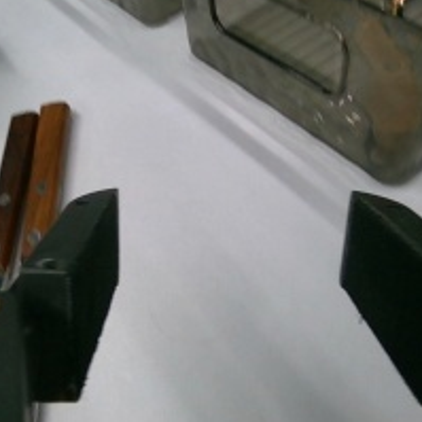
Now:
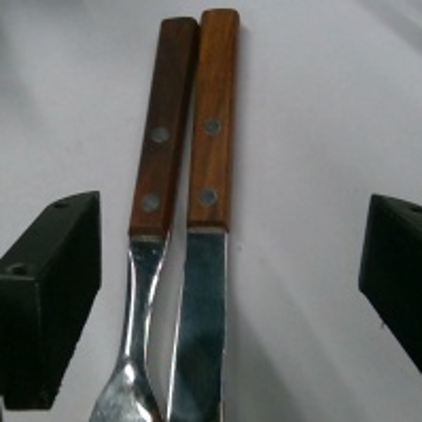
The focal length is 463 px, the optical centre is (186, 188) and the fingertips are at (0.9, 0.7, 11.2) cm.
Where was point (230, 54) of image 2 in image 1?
[58, 134]
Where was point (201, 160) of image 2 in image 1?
[31, 213]
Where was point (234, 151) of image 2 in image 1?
[63, 205]
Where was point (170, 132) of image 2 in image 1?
[11, 196]
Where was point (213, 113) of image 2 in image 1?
[42, 178]
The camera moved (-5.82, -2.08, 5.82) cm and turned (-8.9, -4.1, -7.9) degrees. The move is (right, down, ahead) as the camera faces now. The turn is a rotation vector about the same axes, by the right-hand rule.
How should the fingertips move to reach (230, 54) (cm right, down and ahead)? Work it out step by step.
Same point in image 1: (58, 134)
Lens distortion: small
With the camera's turn undone = (58, 134) rotated by (8.9, 4.1, 7.9) degrees = (103, 46)
Shift in x = 103 - 230 = -127 px
Pixels from centre = 103 - 186 = -83 px
Depth = (focal length * move right - pixels from centre * move ahead) / shift = (463 * (-5.82) - (-83) * 5.82) / (-127) = (-2694.66 - (-483.06)) / (-127) = -2211.6 / (-127) = 17.4 cm
Right of the camera = (x - centre x) * depth / focal length = (230 - 186) * 17.4 / 463 = 1.7 cm
Down from the camera = (y - centre y) * depth / focal length = (54 - 188) * 17.4 / 463 = -5.0 cm
From the fingertips = (right, down, depth) - fingertips = (1.7, -5.0, 17.4) - (0.9, 0.7, 11.2) = (0.8, -5.7, 6.2) cm
Is that point where the fingertips would close? no
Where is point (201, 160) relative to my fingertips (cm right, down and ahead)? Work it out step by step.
Same point in image 1: (31, 213)
Lens distortion: small
With the camera's turn undone = (31, 213) rotated by (8.9, 4.1, 7.9) degrees = (69, 122)
Shift in x = 69 - 201 = -132 px
Pixels from centre = 69 - 186 = -117 px
Depth = (focal length * move right - pixels from centre * move ahead) / shift = (463 * (-5.82) - (-117) * 5.82) / (-132) = (-2694.66 - (-680.94)) / (-132) = -2013.72 / (-132) = 15.3 cm
Right of the camera = (x - centre x) * depth / focal length = (201 - 186) * 15.3 / 463 = 0.5 cm
Down from the camera = (y - centre y) * depth / focal length = (160 - 188) * 15.3 / 463 = -0.9 cm
From the fingertips = (right, down, depth) - fingertips = (0.5, -0.9, 15.3) - (0.9, 0.7, 11.2) = (-0.4, -1.6, 4.1) cm
Is that point where the fingertips would close? no
